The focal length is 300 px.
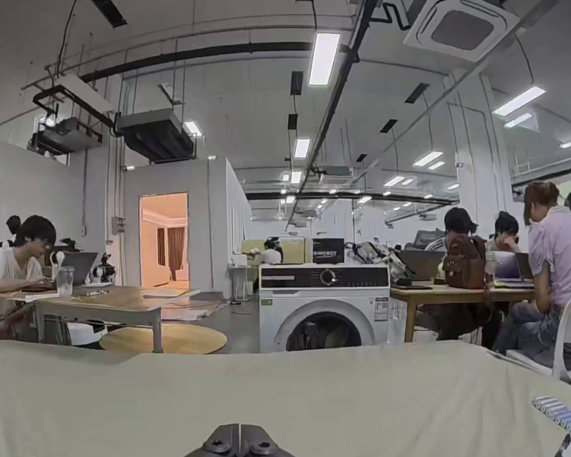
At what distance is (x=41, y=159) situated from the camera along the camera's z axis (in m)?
4.379

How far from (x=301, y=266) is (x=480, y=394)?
34.26 inches

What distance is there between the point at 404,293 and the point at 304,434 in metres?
0.977

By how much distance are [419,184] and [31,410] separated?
30.269ft

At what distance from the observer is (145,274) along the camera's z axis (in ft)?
19.991

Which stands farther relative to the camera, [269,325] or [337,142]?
[337,142]

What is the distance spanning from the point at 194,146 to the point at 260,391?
6.557m

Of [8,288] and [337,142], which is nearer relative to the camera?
[8,288]

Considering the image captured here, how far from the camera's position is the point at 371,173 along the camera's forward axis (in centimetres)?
867.4

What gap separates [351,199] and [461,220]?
6.295m

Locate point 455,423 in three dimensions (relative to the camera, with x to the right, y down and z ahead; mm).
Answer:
(339, 336, 431)

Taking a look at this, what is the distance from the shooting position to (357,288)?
1280 millimetres

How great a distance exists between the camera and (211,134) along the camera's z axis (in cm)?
833.8

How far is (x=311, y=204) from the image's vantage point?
8208 mm

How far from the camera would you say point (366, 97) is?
7.631m

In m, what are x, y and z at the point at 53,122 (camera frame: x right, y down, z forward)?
(-4.106, -2.264, 4.338)

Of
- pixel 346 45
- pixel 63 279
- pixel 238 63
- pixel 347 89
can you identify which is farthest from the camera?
pixel 347 89

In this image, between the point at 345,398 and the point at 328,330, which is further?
the point at 328,330

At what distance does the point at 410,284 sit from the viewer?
1.384 metres

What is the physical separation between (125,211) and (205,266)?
221.8cm

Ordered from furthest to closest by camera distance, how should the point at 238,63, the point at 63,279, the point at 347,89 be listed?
the point at 347,89, the point at 238,63, the point at 63,279

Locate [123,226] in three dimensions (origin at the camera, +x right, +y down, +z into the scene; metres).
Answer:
(-3.482, -0.157, 5.927)

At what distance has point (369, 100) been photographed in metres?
7.809
